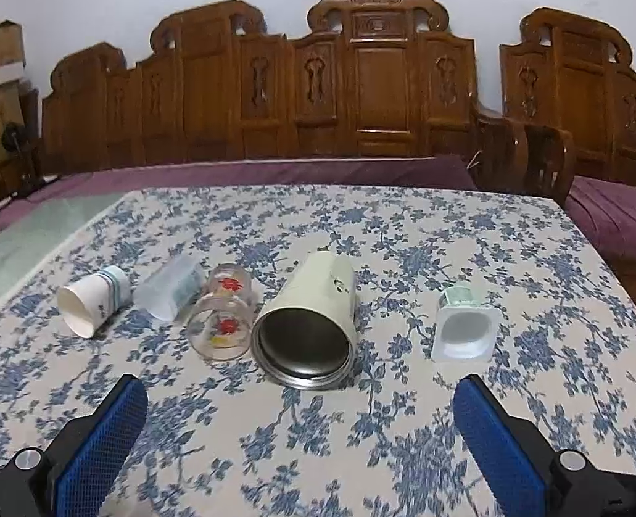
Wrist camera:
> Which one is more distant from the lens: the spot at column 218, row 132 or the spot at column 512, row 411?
spot at column 218, row 132
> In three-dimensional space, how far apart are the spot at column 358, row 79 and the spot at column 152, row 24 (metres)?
0.97
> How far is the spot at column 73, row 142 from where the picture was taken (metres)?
1.60
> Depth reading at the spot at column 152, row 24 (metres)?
1.36
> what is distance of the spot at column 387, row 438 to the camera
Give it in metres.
0.28
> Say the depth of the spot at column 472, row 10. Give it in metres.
1.12
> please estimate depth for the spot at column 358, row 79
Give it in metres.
1.29
